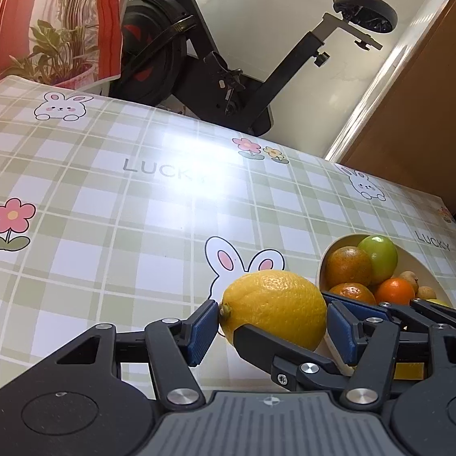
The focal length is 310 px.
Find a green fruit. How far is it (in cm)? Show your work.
Pixel: (383, 252)
Edges: (372, 235), (388, 278)
Span in pixels = √((388 − 372)² + (278 − 235)²) = 46 px
Real span ≈ 4.4 cm
Distance = focal length × real span ÷ span in pixels = 310 × 4.4 ÷ 46 = 29.7 cm
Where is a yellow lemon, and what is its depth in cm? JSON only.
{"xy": [279, 302], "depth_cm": 14.2}
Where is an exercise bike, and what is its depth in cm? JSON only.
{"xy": [159, 23], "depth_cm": 81.0}
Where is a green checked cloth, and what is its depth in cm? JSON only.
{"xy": [123, 214], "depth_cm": 22.8}
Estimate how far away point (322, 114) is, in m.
1.172
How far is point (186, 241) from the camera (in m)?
0.240
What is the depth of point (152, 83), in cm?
95.8
